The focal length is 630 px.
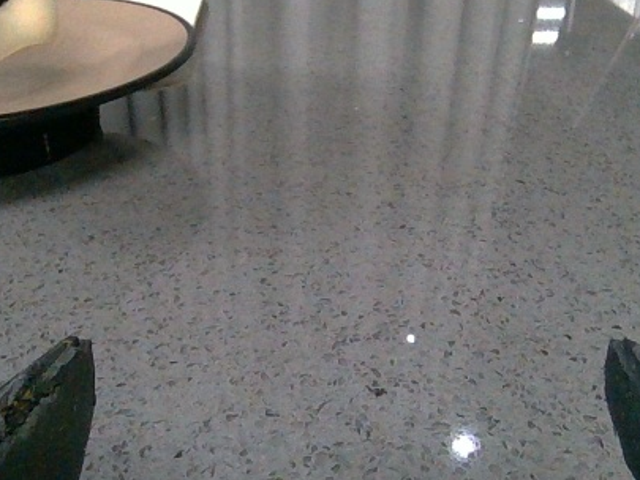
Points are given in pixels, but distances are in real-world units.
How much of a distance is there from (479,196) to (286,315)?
0.395 ft

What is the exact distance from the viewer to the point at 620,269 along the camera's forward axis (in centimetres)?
23.9

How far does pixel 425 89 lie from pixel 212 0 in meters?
0.294

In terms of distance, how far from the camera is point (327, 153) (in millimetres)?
318

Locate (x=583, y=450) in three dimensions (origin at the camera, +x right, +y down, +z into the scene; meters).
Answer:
(0.068, 0.054, 0.167)

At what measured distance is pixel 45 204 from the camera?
10.41 inches

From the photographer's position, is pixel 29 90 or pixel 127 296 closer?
pixel 127 296

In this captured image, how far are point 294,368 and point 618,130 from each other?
26.2cm

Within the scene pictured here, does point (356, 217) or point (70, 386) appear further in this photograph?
point (356, 217)

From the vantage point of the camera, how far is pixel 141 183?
0.284 m

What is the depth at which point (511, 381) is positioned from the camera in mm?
187

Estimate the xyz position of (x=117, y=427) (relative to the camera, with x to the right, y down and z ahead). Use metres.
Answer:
(-0.054, 0.050, 0.165)

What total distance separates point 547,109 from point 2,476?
0.369m

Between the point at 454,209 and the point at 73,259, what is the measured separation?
15.7cm

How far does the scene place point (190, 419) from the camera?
169 mm

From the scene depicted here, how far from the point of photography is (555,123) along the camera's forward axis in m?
0.361

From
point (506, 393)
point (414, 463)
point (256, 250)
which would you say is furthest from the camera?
point (256, 250)

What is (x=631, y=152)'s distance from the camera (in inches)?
13.05

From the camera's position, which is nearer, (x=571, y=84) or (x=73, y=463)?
(x=73, y=463)

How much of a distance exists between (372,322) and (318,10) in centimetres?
45.0

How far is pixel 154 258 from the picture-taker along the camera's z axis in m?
0.233

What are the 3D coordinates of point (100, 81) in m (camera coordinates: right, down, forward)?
(-0.115, -0.083, 0.319)

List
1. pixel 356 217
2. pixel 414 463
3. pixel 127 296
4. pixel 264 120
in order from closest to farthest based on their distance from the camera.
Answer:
pixel 414 463 → pixel 127 296 → pixel 356 217 → pixel 264 120
